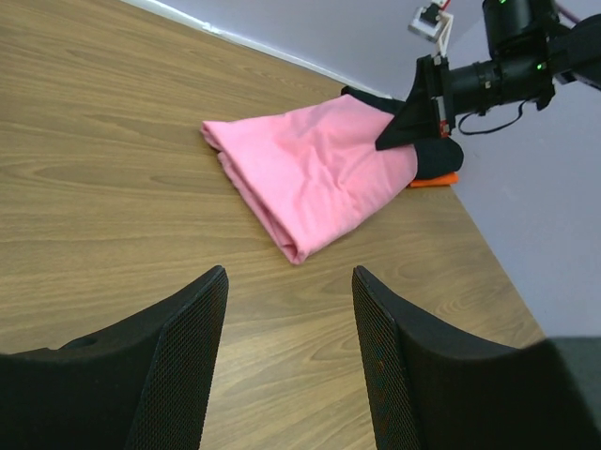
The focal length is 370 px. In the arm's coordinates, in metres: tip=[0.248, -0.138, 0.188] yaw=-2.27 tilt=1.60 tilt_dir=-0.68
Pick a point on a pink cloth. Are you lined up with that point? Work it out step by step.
Pink cloth: pixel (307, 169)
Spot straight below the gripper: (153, 391)
Error right in the image ≈ 0.117 m
Error up in the image ≈ 0.296 m
Image right, in the arm's axes = (cos(yaw), sin(yaw)) = (cos(-2.27), sin(-2.27)) = (-0.644, -0.765)
Image up, in the arm's axes = (-sin(yaw), cos(yaw)) = (0.765, -0.644)
Move = error right × image right + error up × image up = 0.117 × (-0.644, -0.765) + 0.296 × (0.765, -0.644) = (0.151, -0.280) m
Target = tip + move = (0.248, -0.138) + (0.151, -0.280) = (0.399, -0.418) m
Length of the move = √(0.151² + (-0.280)²) = 0.318 m
Lined up (within 0.02 m)? 0.318 ≥ 0.02, so no
